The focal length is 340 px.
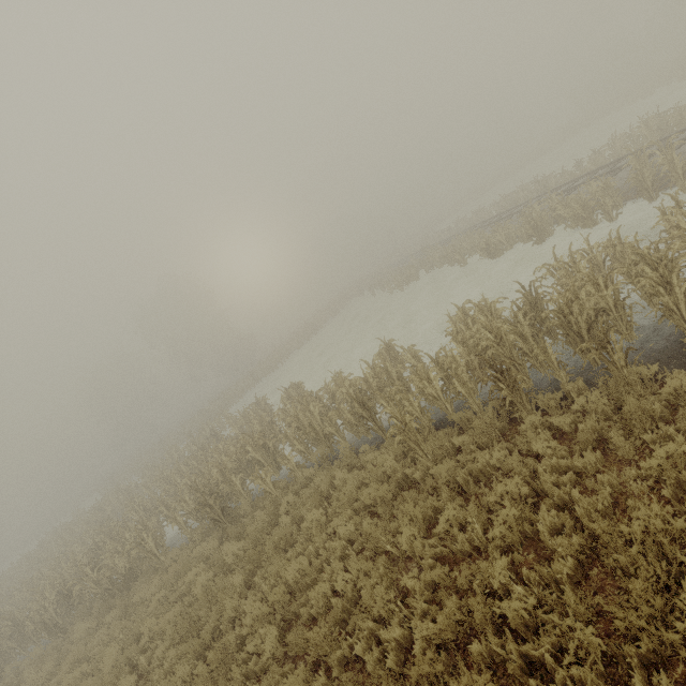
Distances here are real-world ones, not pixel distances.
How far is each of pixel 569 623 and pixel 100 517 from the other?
2916 centimetres

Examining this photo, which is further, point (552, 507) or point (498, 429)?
point (498, 429)

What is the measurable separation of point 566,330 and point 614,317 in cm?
102

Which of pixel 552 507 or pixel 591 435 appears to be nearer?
pixel 552 507

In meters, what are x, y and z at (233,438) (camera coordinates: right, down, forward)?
(-5.60, 4.89, 17.47)

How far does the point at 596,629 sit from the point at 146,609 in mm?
12157

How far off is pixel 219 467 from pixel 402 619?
9812mm

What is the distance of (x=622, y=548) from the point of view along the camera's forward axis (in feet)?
12.9

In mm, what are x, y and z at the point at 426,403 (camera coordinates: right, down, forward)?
(2373, 1730, 9797)

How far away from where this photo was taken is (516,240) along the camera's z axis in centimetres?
1938

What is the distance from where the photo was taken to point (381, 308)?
31.5 meters

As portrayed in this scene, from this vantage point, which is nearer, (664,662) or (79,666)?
(664,662)

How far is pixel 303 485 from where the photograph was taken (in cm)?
1091

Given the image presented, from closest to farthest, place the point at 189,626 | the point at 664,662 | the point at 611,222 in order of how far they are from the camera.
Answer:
the point at 664,662
the point at 189,626
the point at 611,222

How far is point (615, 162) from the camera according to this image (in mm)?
17188

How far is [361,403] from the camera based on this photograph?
1027 cm

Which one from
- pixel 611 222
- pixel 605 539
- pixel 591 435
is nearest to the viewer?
pixel 605 539

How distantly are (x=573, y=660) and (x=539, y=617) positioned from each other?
2.00 ft

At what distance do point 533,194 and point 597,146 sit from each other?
43.2 ft
